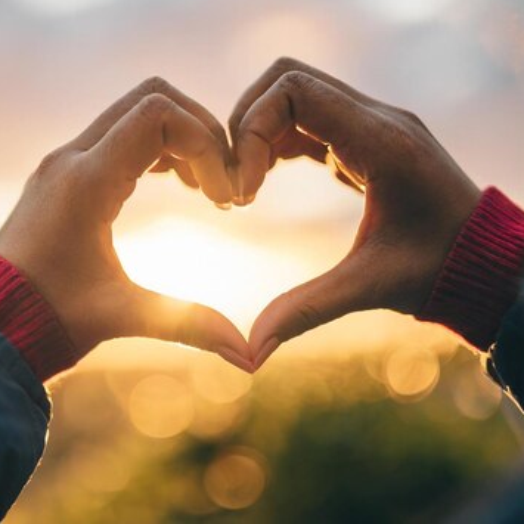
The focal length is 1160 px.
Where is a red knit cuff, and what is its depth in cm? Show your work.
Location: (483, 269)
Endpoints: (455, 331), (514, 204)
Size in the image = √((514 − 455)² + (331 − 204)²) = 140 px
True size ≈ 7.0 cm
Depth = focal length × true size / size in the image = 1160 × 7.0 / 140 = 58.0 cm
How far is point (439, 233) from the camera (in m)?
0.588
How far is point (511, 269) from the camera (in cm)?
57.1
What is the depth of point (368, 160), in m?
0.591
